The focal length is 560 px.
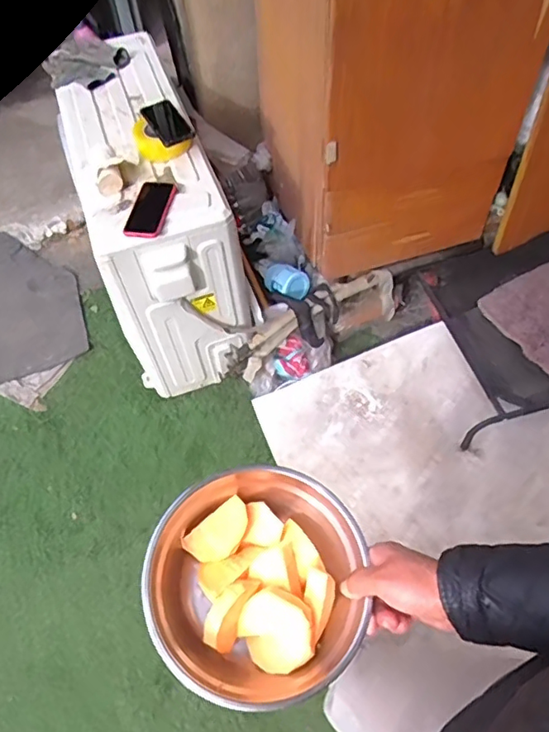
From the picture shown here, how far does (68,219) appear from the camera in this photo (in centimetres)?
214.7

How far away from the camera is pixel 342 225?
5.007 ft

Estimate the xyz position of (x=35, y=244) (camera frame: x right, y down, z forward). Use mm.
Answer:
(-896, -455, 2105)

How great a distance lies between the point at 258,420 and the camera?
1.620 meters

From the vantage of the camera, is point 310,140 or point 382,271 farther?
point 382,271

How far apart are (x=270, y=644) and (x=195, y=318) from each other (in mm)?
986

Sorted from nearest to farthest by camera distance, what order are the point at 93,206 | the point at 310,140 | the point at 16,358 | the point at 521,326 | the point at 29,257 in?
the point at 93,206 < the point at 310,140 < the point at 521,326 < the point at 16,358 < the point at 29,257

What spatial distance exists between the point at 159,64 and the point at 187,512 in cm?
145.2

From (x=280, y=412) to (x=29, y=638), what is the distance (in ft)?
2.810

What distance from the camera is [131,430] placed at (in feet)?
5.394

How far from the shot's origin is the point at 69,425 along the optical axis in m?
1.669

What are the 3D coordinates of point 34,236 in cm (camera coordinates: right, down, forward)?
(-90.9, -49.0, 212.2)

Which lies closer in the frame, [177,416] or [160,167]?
[160,167]

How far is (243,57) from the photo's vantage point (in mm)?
1633

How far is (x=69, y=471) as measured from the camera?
5.162 feet

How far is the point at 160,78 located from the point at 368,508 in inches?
50.57

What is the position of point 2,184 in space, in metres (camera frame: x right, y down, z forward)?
(-1.068, -0.711, 2.197)

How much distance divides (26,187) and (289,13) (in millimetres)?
1365

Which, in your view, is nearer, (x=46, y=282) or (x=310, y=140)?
(x=310, y=140)

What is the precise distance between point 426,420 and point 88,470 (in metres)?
0.957

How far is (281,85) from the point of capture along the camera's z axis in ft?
4.829

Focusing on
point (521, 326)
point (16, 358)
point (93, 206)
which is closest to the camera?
point (93, 206)

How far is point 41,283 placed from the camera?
199.6 cm
